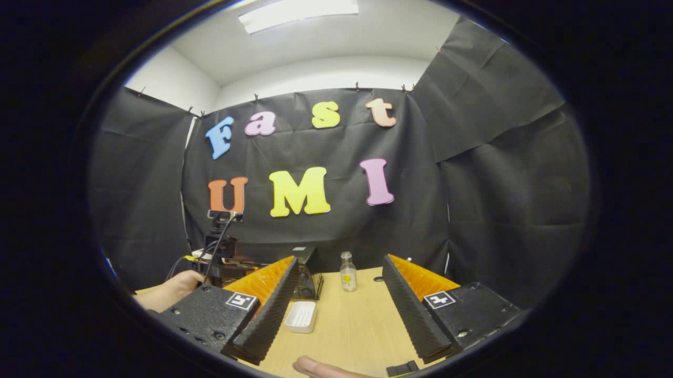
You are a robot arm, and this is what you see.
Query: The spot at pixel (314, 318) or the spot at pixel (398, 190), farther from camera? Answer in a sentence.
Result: The spot at pixel (398, 190) is more distant.
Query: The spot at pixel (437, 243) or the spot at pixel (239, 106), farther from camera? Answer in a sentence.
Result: The spot at pixel (239, 106) is more distant.
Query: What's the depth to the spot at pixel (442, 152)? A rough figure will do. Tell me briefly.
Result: 88 cm from the camera.
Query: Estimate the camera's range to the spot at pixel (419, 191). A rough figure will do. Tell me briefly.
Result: Depth: 94 cm.
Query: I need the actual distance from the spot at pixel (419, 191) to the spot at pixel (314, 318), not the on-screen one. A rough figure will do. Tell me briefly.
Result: ~92 cm
